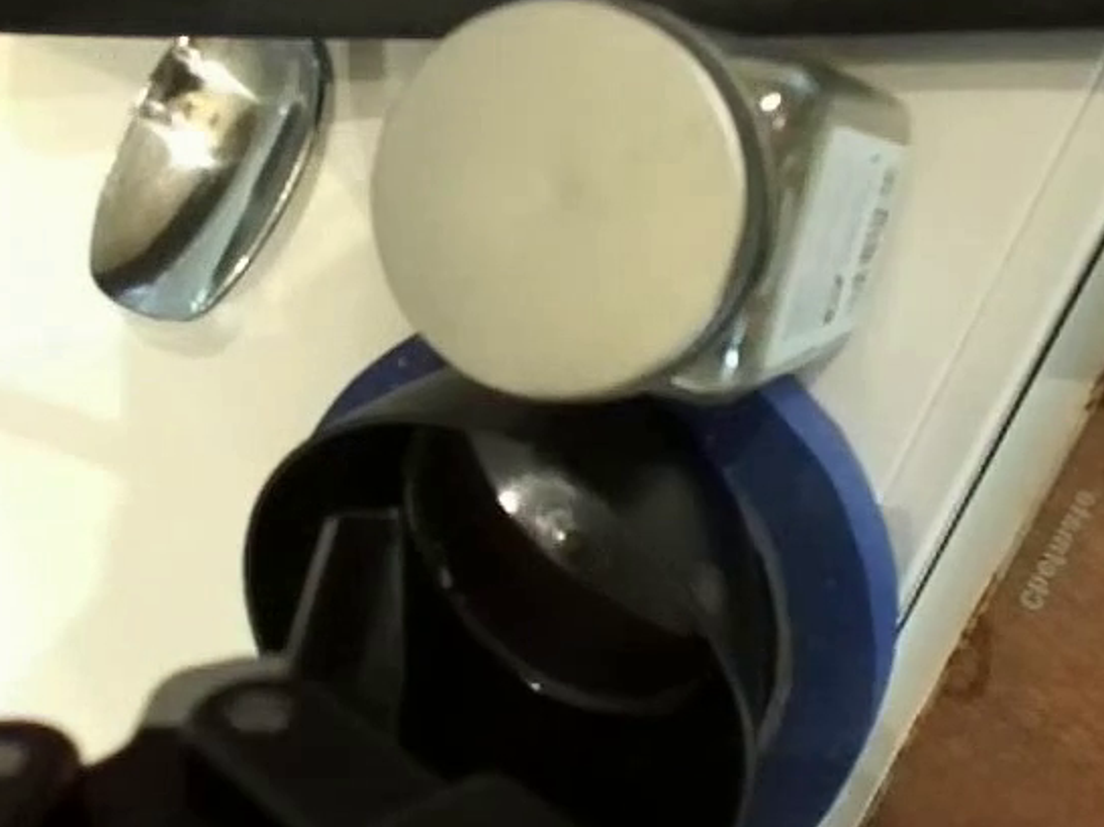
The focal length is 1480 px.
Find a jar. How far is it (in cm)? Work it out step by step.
Position in the image: (567, 203)
Endpoints: (583, 398), (676, 19)
Span in pixels = √((676 - 583)² + (398 - 19)²) = 390 px
True span ≈ 3.9 cm
Depth = focal length · true span / span in pixels = 1480 · 3.9 / 390 = 14.8 cm
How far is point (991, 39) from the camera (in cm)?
23.4
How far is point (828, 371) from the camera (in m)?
0.248
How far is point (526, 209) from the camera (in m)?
0.154
